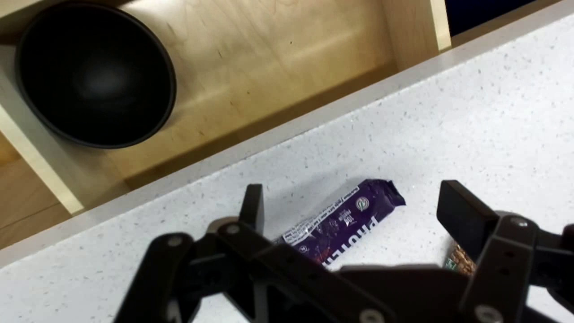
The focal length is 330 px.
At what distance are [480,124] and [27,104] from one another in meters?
0.366

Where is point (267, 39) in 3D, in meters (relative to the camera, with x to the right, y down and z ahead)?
(-0.023, -0.125, 0.346)

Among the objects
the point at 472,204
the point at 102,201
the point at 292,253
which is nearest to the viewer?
the point at 292,253

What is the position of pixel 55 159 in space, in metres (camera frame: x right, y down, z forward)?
(-0.198, 0.002, 0.278)

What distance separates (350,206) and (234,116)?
0.192 m

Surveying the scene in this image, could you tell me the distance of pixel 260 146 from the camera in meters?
0.239

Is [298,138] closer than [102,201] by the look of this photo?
Yes

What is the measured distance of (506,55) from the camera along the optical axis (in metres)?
0.234

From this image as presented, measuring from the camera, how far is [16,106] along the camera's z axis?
261 mm

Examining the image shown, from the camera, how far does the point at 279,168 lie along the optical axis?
0.235m

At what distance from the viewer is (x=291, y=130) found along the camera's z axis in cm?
24.2

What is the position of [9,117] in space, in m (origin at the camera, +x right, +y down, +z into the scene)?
(-0.214, -0.031, 0.249)

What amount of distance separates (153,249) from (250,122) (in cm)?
28.3

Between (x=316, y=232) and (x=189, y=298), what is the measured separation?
146mm

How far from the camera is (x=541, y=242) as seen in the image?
109 mm

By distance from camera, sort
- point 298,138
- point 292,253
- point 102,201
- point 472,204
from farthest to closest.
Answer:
point 102,201, point 298,138, point 472,204, point 292,253

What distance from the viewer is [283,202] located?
24.7 cm

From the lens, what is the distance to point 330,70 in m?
0.371

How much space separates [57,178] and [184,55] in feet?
0.533

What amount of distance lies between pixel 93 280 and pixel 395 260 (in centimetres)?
24.4

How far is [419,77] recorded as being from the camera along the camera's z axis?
0.778 feet

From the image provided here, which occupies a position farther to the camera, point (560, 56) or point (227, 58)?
point (227, 58)

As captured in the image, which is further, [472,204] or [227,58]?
[227,58]
